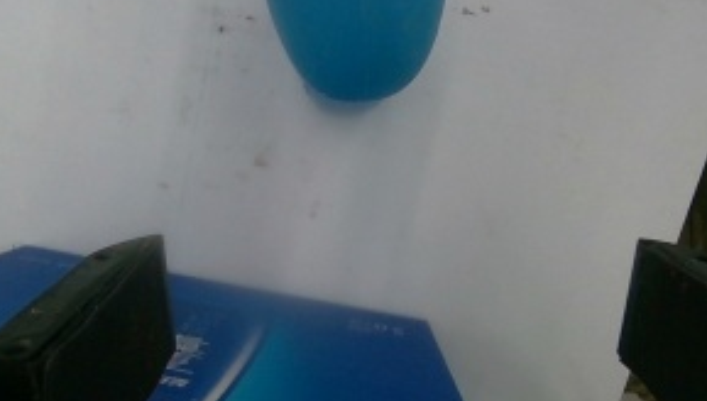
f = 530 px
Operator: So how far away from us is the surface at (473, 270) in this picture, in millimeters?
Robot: Approximately 329 millimeters.
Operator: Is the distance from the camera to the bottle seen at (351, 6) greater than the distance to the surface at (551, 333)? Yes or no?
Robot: no
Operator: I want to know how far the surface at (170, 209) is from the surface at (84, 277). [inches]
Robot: I get 9.6 inches.
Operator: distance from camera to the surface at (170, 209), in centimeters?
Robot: Close to 31.3 centimeters.
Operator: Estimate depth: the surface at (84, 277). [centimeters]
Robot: Estimated at 8.0 centimeters.
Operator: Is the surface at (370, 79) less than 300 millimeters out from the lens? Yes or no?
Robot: yes
